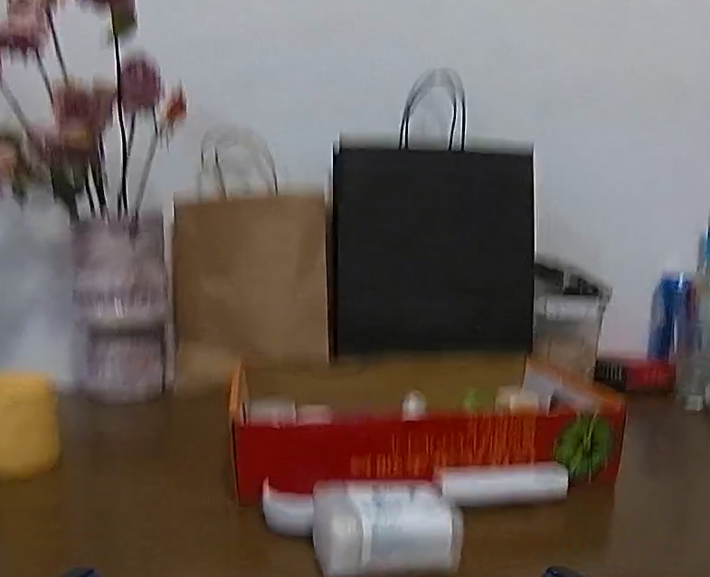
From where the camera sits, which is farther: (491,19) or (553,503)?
(491,19)

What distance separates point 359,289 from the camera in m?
0.843

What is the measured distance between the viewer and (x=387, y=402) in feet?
2.393

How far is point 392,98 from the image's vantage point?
3.068 feet

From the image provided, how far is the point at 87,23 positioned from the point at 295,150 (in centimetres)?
37.2

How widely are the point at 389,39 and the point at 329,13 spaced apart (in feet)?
0.304

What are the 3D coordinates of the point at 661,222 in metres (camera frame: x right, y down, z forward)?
(0.477, -0.119, 0.981)

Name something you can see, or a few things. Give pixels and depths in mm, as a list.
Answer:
- red cardboard box [421, 443]: 504 mm
- white plastic bottle [385, 529]: 370 mm

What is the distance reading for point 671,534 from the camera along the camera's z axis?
0.436 metres

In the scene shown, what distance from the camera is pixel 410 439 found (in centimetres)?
50.2

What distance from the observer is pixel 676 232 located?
98.4 cm

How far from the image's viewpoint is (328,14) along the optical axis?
0.920m

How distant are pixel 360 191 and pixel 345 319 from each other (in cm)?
16.2

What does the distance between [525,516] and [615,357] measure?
54.4cm

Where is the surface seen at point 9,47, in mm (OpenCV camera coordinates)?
(-373, -284, 649)

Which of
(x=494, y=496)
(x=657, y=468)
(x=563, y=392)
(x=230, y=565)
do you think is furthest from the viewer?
(x=563, y=392)

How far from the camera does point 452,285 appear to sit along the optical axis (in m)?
0.848

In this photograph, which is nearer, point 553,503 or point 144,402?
point 553,503
